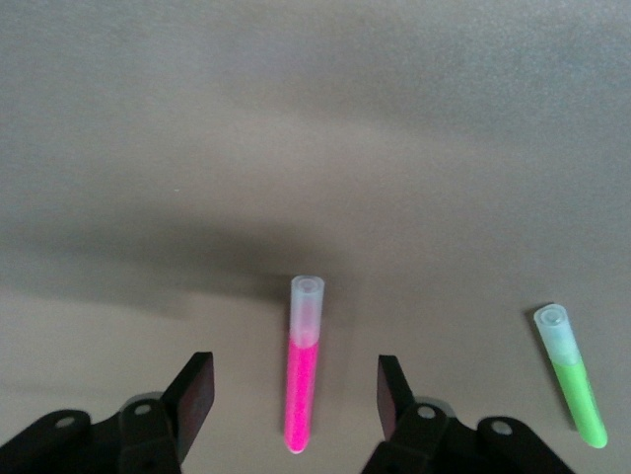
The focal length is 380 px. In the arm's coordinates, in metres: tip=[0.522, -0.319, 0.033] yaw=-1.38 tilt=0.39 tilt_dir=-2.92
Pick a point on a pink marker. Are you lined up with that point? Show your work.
Pink marker: pixel (308, 288)
Going straight down, the gripper lands at: (296, 338)
Offset right in the picture ~ 0.007 m
Offset up in the picture ~ 0.027 m
Picture right, in the arm's axes = (cos(yaw), sin(yaw)) = (cos(-1.38), sin(-1.38)) = (0.190, -0.982)
Picture up, in the arm's axes = (-sin(yaw), cos(yaw)) = (0.982, 0.190)
Move = offset right * picture right + offset up * picture up = 0.007 * (0.190, -0.982) + 0.027 * (0.982, 0.190) = (0.028, -0.002) m
Goal = tip + move = (0.522, -0.319) + (0.028, -0.002) = (0.550, -0.321) m
Length of the move = sqrt(0.028**2 + (-0.002)**2) = 0.028 m
Lined up (within 0.02 m)? 0.028 >= 0.02, so no
